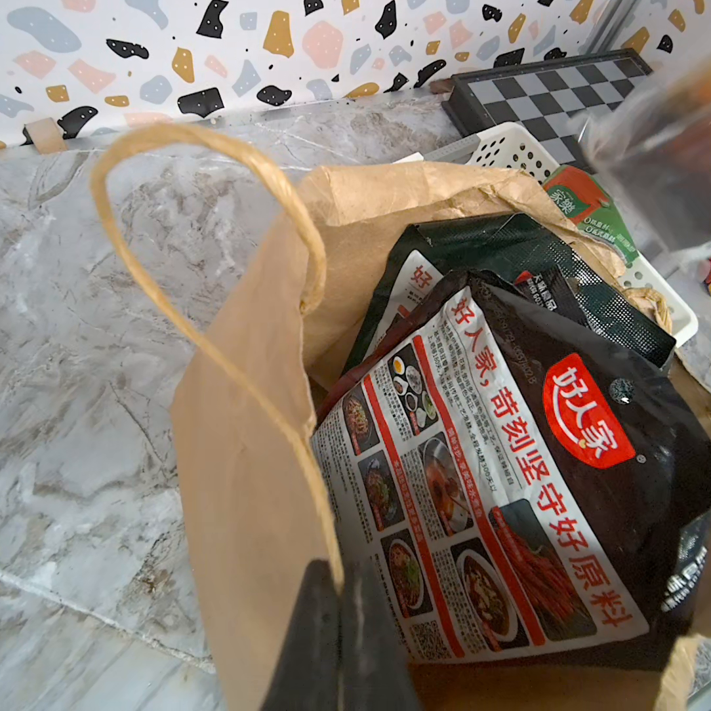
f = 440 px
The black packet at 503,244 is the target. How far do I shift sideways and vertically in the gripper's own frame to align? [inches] It's 3.3 in to the right and 0.8 in up in the gripper's frame.
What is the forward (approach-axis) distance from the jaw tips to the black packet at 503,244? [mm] 168 mm ahead.
